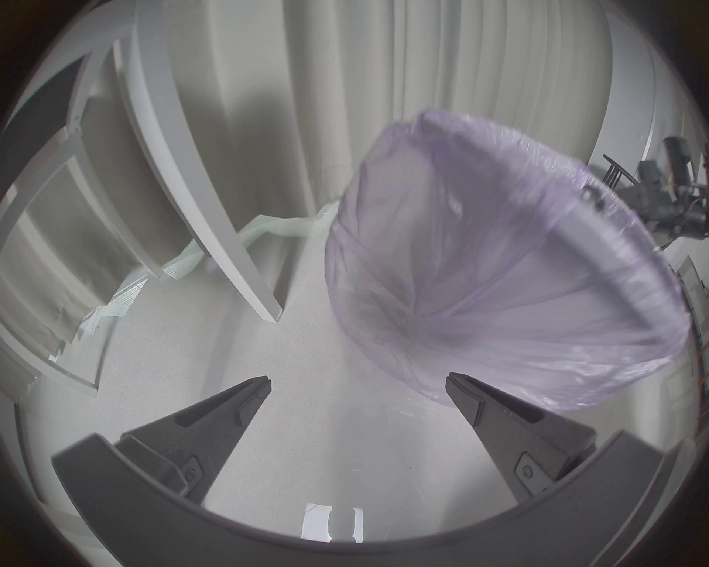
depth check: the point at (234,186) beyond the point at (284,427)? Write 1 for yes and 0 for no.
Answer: 1
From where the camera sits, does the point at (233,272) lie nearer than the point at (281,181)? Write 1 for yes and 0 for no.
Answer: 1
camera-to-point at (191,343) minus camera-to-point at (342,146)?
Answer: -3.7 inches
